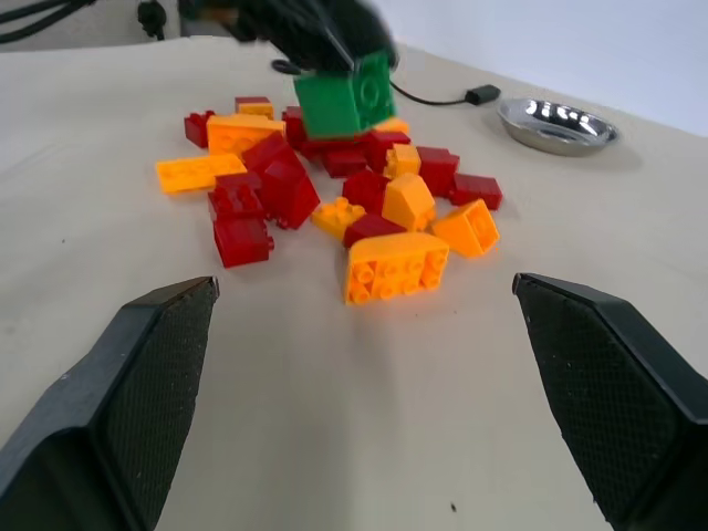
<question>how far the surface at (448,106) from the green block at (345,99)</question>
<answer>Roughly 16.0 in</answer>
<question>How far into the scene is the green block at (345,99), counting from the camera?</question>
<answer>Roughly 8.1 in</answer>
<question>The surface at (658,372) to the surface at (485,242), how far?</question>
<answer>Roughly 9.7 in</answer>
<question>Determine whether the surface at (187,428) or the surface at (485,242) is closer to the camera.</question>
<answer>The surface at (187,428)</answer>
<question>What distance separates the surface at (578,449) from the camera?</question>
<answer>Roughly 3.0 in</answer>
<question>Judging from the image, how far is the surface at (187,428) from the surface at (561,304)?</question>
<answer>Roughly 2.9 in</answer>
